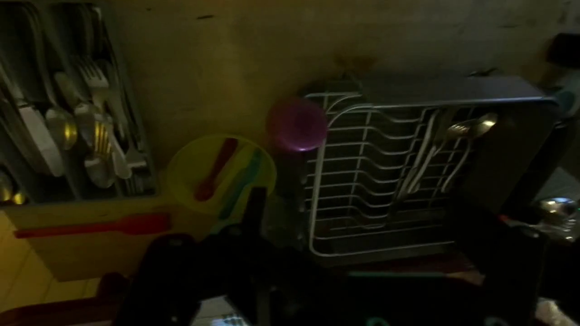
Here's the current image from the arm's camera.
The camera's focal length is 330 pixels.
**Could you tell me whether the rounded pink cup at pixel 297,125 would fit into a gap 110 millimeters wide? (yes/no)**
yes

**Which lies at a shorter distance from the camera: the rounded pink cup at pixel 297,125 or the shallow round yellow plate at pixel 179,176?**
rounded pink cup

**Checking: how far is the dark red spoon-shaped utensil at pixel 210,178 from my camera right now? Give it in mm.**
585

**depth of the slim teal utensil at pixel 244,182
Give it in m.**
0.596

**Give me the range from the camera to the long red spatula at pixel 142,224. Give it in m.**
0.630

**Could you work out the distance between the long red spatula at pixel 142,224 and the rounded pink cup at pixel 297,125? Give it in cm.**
41.0

